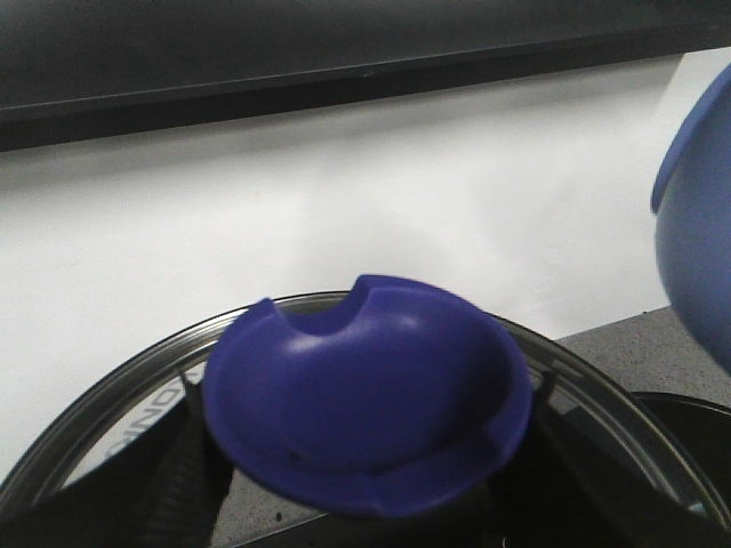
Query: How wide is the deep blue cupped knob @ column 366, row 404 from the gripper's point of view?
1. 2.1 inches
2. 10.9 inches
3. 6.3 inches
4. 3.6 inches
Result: 1.
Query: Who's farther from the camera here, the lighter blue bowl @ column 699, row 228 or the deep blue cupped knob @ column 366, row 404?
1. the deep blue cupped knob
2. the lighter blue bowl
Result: 2.
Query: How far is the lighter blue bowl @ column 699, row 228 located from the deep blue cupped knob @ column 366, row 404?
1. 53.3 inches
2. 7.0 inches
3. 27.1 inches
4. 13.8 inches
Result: 2.
